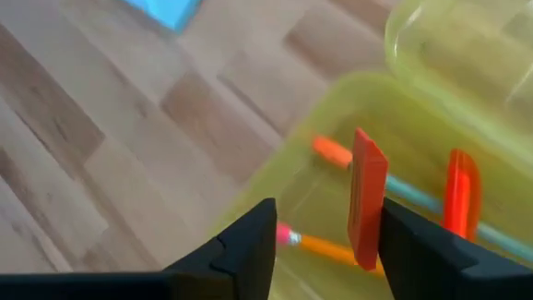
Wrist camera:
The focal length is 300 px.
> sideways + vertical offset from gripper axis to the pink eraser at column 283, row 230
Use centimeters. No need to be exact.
left 2 cm and down 4 cm
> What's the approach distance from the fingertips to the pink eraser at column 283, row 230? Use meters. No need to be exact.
0.05 m
